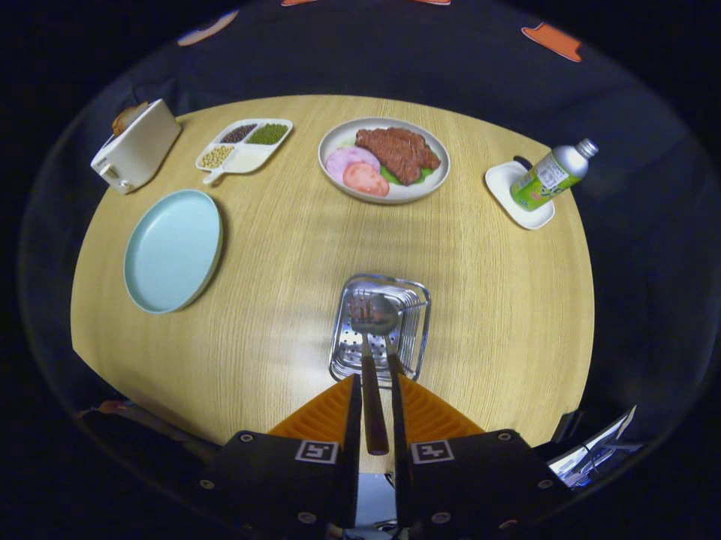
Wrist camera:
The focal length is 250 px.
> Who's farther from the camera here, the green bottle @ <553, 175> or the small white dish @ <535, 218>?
The small white dish.
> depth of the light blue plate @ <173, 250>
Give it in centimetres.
29.9 centimetres.
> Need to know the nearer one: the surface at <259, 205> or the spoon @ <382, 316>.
The spoon @ <382, 316>.
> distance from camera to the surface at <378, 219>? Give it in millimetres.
321 millimetres.
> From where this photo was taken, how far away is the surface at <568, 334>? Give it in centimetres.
27.4 centimetres.
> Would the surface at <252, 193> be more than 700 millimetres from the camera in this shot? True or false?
False.
